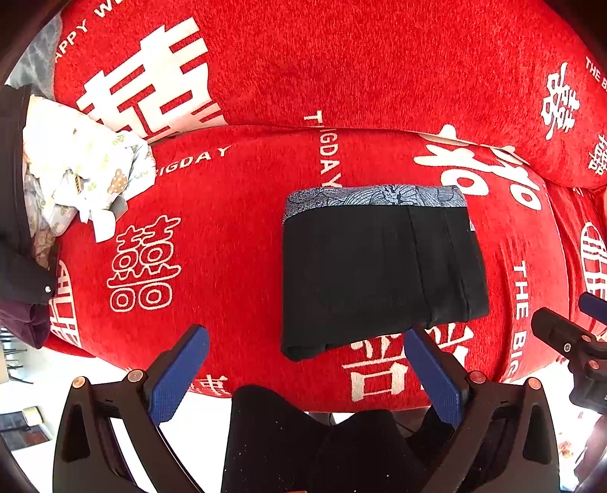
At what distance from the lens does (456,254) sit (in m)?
0.253

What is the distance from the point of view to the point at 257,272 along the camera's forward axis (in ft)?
1.134

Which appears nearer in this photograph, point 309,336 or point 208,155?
point 309,336

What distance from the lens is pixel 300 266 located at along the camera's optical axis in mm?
268

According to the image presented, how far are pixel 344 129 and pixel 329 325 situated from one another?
0.363 meters

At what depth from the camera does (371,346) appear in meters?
0.294

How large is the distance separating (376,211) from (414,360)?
209mm

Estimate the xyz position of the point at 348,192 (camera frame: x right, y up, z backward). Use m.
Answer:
(0.056, 0.079, -0.284)

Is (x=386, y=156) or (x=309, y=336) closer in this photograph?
(x=309, y=336)

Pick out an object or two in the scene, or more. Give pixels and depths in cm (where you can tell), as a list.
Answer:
- dark garment (15, 235)
- crumpled white printed cloth (84, 178)
- blue-grey patterned waistband (386, 196): 27.7 cm

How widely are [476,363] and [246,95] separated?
1.947ft

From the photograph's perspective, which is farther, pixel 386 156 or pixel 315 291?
pixel 386 156

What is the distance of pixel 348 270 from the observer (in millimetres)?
259

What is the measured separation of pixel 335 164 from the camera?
14.96 inches

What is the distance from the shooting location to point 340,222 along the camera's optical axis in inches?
10.73

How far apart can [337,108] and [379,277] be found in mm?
288

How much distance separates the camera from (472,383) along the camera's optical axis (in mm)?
60

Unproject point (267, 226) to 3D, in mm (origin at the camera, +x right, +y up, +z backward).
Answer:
(-57, 44, -364)
